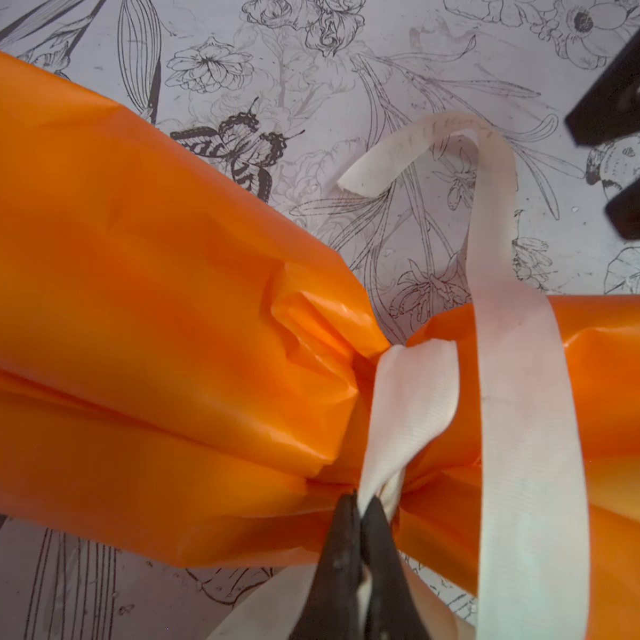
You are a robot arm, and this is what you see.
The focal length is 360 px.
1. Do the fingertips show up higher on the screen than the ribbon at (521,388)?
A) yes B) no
B
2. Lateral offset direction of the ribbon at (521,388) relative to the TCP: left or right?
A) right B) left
A
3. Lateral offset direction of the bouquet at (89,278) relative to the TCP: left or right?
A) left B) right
A
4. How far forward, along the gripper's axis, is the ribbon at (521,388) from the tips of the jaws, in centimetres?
1.6 centimetres
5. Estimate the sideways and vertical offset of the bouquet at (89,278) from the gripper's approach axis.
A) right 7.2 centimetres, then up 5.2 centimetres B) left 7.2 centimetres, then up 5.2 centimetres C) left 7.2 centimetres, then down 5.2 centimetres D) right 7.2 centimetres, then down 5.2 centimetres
B
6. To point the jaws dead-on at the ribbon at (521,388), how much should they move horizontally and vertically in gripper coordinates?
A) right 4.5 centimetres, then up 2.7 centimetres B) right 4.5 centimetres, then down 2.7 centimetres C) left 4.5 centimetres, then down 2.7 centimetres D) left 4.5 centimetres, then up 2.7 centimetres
A
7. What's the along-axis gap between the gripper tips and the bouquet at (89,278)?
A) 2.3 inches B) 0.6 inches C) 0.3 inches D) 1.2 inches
D
